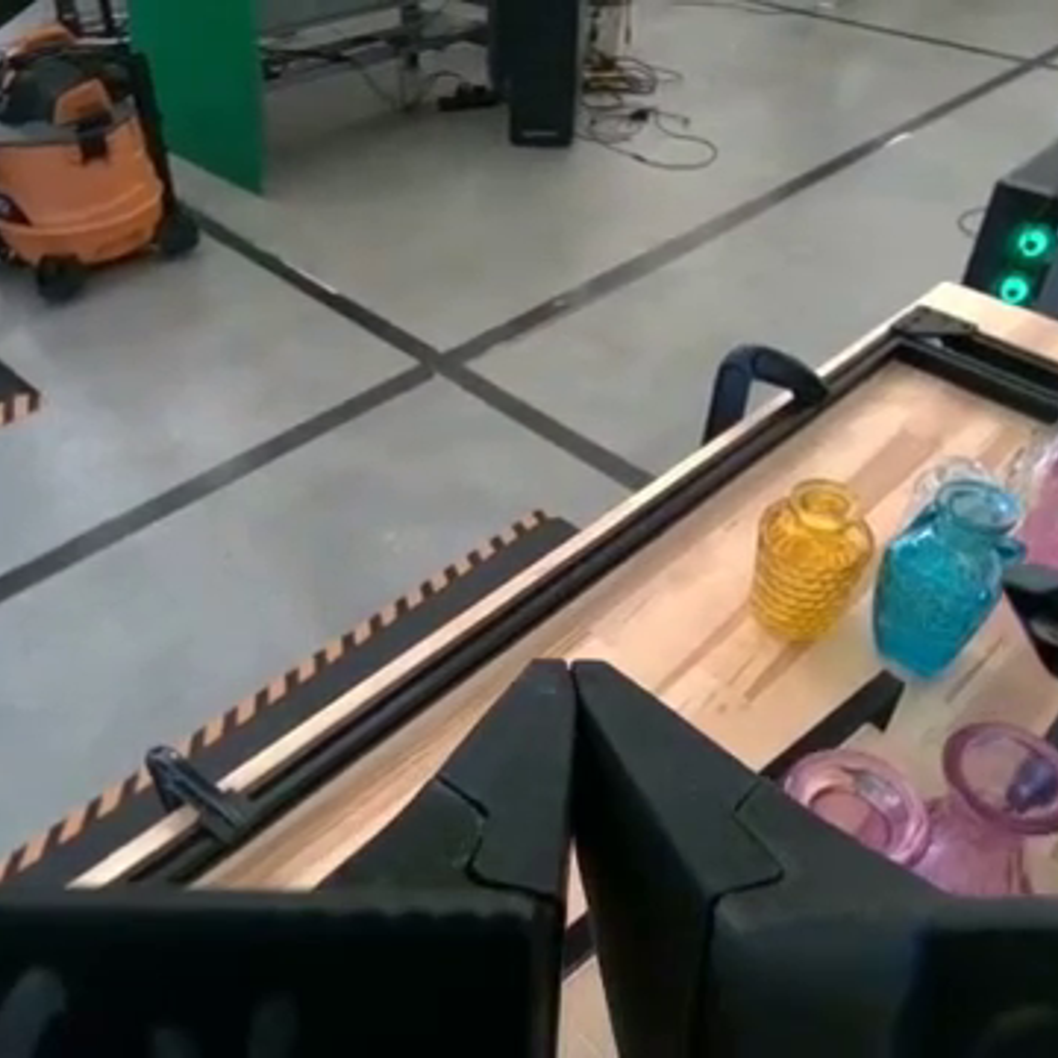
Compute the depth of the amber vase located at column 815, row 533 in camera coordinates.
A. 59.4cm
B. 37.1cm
A.
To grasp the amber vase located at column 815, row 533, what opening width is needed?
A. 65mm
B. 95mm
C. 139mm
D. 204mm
A.
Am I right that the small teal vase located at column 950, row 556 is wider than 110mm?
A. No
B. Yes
A.
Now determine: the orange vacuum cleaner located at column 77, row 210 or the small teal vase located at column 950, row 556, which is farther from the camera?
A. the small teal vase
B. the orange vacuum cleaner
B.
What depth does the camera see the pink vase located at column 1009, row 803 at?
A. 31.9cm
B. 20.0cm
A.
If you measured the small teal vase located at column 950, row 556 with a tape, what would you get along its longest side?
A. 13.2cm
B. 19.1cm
A.
